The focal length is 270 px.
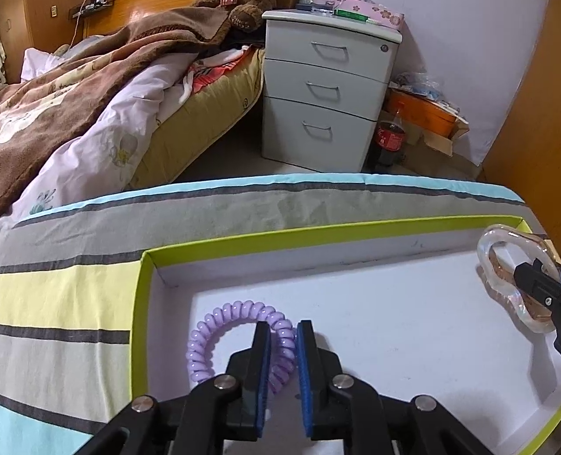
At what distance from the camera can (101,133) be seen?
34.5 centimetres

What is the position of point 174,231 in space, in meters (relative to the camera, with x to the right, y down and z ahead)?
(-0.067, 0.002, 0.162)

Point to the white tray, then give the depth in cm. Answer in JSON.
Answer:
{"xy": [216, 249], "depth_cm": 12.4}

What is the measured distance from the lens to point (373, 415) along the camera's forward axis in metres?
0.06

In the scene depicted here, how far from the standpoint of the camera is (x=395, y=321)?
0.432 ft

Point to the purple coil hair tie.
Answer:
(238, 339)

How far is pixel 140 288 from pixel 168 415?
5.9cm

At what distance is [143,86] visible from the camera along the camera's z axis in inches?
17.47

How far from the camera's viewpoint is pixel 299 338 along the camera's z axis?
0.335ft

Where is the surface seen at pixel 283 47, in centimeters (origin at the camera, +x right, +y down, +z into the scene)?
(0.7, -54.9, 68.5)

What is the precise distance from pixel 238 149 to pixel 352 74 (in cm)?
54.3

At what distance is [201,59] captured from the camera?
654mm

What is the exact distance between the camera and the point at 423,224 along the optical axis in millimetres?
144

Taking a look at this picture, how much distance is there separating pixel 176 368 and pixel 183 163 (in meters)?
0.58

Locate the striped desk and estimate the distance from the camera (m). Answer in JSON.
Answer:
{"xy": [66, 282], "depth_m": 0.132}

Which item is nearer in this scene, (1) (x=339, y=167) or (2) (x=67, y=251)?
(2) (x=67, y=251)

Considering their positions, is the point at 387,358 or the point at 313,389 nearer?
the point at 313,389

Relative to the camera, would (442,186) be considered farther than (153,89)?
No

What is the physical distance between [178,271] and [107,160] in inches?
13.40

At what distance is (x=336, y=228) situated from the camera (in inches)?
5.20
